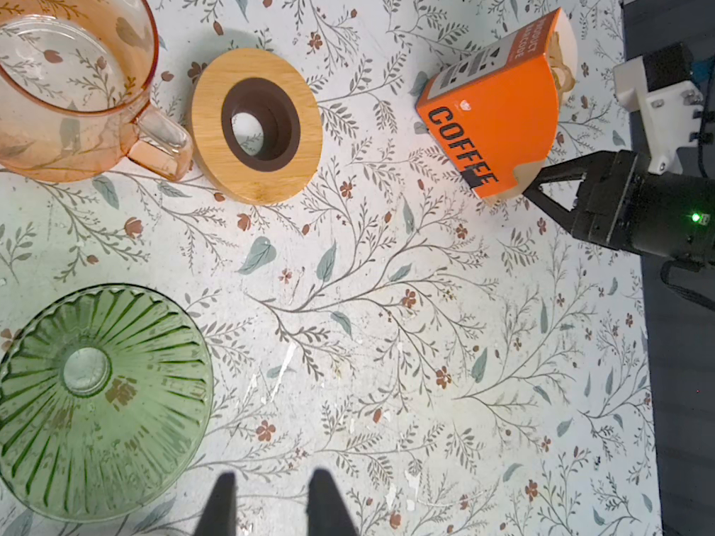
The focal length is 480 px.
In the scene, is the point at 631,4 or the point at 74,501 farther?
the point at 631,4

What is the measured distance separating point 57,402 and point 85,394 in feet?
0.071

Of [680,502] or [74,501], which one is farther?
[680,502]

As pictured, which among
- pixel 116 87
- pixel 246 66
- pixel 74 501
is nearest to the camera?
pixel 74 501

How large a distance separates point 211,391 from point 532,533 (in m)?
0.420

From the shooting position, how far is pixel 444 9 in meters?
0.468

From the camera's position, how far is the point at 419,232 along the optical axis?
0.439 metres

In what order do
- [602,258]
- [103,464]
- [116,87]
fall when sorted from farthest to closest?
[602,258] > [116,87] > [103,464]

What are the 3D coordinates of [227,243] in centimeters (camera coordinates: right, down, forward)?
(-9.1, -1.6, 32.0)

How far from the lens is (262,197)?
0.308m

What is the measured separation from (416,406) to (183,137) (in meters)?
0.297

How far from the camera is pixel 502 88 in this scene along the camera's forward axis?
0.391 metres

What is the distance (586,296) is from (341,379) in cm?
35.4

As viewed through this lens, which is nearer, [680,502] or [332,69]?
[332,69]

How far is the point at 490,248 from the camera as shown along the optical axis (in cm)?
50.1

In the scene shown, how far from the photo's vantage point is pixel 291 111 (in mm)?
323

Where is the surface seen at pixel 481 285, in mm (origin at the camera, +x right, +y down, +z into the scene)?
(113, 14, 489)

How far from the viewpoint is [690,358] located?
28.85 inches

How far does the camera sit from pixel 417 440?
0.431m

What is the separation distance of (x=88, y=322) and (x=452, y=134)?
0.338 m

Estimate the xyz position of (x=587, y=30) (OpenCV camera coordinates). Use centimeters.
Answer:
(27.8, -27.9, 63.6)

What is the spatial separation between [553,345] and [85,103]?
0.502m

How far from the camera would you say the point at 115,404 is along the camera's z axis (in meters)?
0.253
